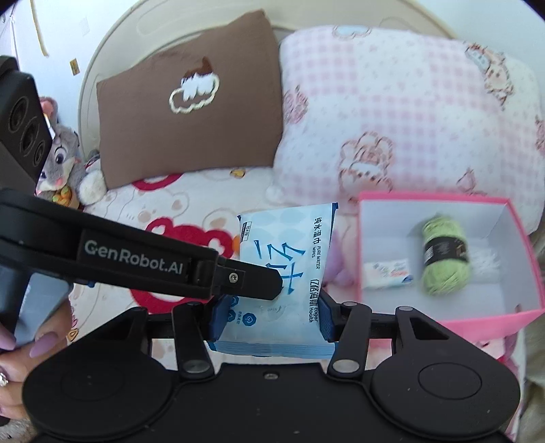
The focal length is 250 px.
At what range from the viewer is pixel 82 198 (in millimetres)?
640

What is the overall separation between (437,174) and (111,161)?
0.845 metres

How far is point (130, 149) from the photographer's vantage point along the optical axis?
24.38 inches

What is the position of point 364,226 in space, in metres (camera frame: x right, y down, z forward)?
(0.164, -0.018, 0.417)

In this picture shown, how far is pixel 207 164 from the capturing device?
0.617 metres

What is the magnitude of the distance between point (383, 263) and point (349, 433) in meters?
0.380

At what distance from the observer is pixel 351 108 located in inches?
15.83

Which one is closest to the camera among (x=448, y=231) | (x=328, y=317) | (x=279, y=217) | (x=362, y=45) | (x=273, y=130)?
(x=328, y=317)

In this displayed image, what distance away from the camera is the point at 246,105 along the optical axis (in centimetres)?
48.6

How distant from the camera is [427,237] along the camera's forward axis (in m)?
0.350

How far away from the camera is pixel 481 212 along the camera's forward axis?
0.322m

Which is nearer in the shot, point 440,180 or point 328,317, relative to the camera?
point 328,317

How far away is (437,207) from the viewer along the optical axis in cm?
34.3

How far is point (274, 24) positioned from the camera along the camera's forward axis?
42.2cm

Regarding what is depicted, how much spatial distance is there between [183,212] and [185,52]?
39.7 centimetres

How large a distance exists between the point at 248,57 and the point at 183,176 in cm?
35.7

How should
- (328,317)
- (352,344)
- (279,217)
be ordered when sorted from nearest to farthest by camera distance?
(352,344)
(328,317)
(279,217)

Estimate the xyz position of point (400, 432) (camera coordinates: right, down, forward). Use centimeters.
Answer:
(2.5, 3.8, 3.3)

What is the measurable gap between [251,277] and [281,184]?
40.6 cm

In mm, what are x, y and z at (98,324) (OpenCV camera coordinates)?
(-350, 180, 411)

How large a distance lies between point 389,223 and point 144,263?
0.409 metres

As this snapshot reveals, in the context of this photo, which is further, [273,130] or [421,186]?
[273,130]

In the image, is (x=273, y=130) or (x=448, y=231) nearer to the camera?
(x=448, y=231)
